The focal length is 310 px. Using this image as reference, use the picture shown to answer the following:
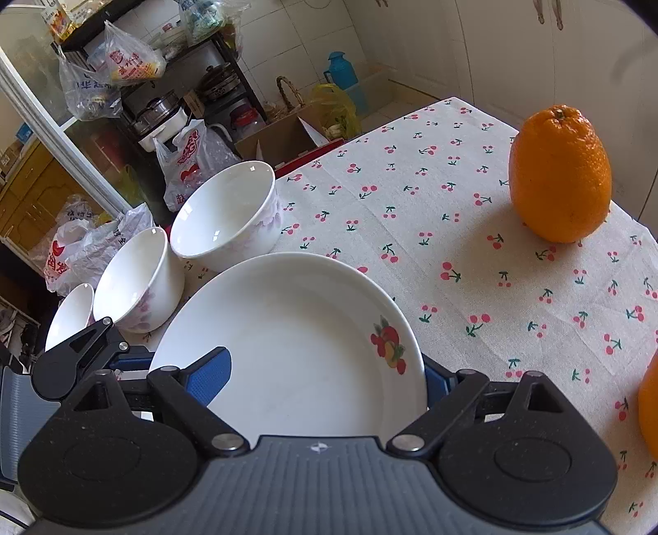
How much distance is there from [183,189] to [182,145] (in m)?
0.209

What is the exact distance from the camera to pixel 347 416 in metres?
0.135

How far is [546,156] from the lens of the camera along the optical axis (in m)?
0.133

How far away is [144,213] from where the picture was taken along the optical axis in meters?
0.774

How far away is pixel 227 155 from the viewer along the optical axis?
1.085 meters

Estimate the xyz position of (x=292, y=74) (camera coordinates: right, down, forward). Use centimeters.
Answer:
(-15.0, -114.8, 140.6)

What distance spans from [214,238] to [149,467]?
0.272 m

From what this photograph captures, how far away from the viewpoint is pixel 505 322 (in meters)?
0.164

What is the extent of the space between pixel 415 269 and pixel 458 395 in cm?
14.3

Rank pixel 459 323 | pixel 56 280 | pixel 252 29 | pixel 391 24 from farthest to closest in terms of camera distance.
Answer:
pixel 252 29 → pixel 391 24 → pixel 56 280 → pixel 459 323

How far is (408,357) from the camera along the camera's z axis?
0.120m

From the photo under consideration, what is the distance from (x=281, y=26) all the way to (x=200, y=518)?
1807 mm

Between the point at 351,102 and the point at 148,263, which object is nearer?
the point at 148,263

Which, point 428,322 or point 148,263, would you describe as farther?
point 148,263

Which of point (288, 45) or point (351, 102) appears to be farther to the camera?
point (288, 45)

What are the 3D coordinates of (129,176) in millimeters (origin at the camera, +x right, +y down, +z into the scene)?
(-859, -480, 1134)

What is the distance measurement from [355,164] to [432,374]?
0.802 ft

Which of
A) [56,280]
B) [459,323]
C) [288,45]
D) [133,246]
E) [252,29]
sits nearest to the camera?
[459,323]

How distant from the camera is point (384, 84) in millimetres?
1357

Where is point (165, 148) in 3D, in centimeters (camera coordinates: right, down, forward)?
(-66.8, -58.5, 112.3)

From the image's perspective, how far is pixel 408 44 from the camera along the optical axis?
3.353 ft

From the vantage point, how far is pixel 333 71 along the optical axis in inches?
50.61

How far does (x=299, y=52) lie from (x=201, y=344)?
1.722 meters
